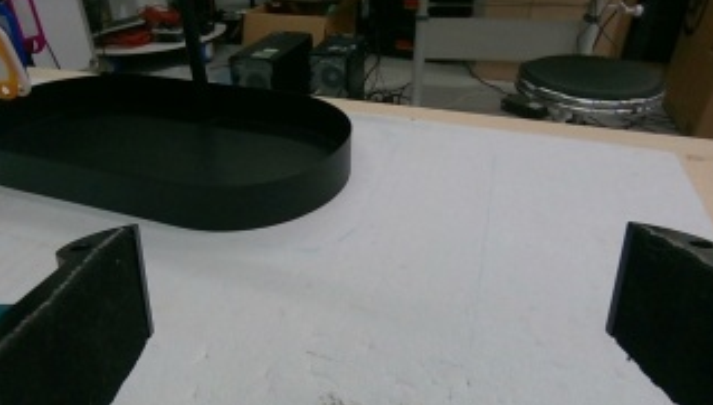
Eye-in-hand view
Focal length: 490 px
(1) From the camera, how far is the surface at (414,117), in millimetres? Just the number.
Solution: 465
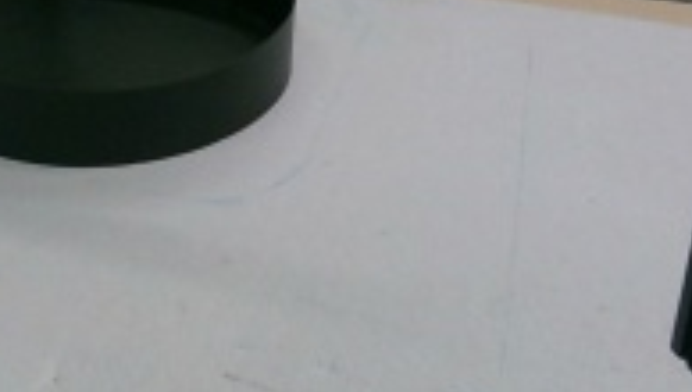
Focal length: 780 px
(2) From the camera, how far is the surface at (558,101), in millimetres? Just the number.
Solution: 319
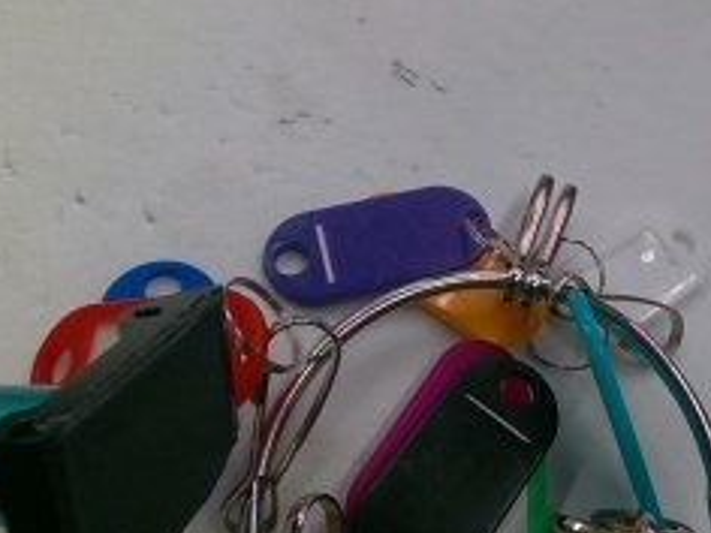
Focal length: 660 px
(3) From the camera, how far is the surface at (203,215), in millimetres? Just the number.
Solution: 145
